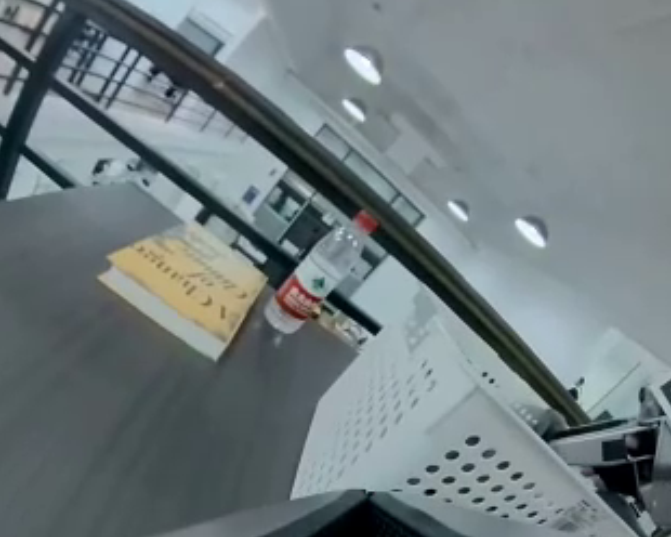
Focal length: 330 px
which one closer to camera, the spot at pixel x=591, y=434 or the basket located at x=444, y=429?
=> basket located at x=444, y=429
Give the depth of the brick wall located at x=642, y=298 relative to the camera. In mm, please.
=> can't see any brick wall
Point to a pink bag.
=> not found
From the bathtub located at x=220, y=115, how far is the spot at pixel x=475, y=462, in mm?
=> not in view
